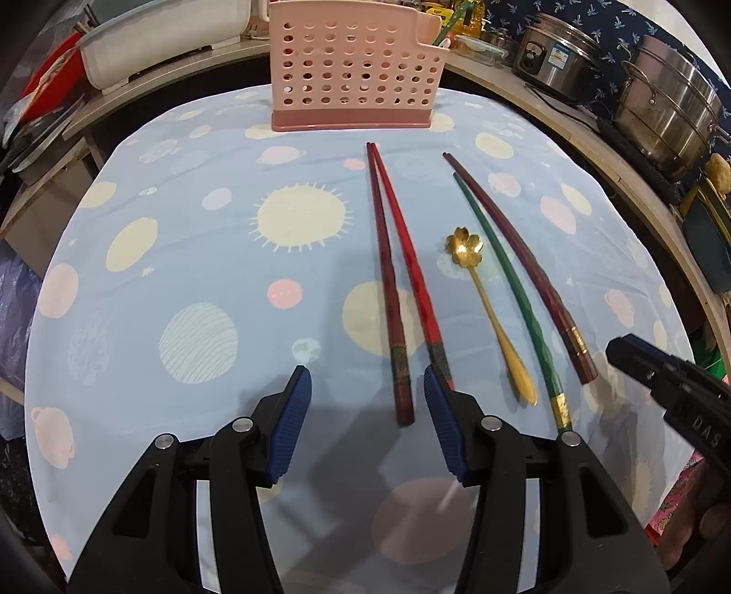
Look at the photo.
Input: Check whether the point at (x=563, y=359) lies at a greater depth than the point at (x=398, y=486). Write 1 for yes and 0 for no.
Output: 1
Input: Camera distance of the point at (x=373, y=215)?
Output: roughly 0.190 m
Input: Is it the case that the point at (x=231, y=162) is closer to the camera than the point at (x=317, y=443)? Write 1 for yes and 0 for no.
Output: 0
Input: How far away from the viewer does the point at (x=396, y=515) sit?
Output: roughly 0.098 m
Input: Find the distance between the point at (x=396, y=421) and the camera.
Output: roughly 0.122 m
